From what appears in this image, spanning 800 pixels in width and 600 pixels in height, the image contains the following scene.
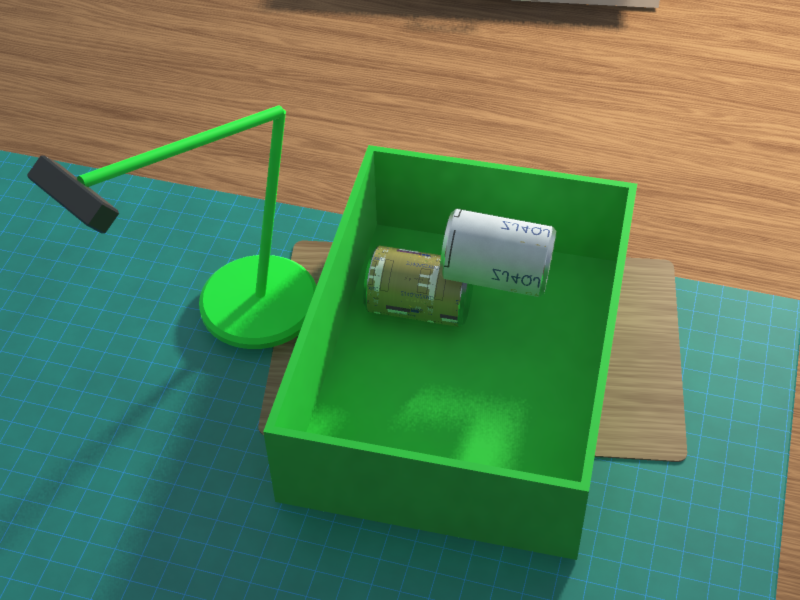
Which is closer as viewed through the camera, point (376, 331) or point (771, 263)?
point (376, 331)

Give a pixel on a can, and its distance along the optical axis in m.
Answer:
[497,252], 1.286 m

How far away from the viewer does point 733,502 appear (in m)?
1.25

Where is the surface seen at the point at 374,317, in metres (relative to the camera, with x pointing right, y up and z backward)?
(-0.028, -0.019, -1.411)

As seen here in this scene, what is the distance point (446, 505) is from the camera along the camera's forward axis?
1191mm

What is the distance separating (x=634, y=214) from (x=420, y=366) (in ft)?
4.84

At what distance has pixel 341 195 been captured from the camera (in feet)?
9.15

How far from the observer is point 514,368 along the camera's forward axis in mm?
1360

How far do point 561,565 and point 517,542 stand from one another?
4.7 centimetres

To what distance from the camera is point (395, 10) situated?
10.588 ft

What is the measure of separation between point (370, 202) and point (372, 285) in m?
0.13

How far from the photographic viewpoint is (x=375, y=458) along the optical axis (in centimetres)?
115.9

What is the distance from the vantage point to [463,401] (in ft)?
4.37

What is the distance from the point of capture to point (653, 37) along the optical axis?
3136mm

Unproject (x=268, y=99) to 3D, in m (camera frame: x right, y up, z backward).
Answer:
(-0.311, 0.474, -3.007)

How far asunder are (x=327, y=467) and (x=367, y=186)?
364 mm

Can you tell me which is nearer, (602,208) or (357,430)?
(357,430)

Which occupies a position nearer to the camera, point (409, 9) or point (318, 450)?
point (318, 450)
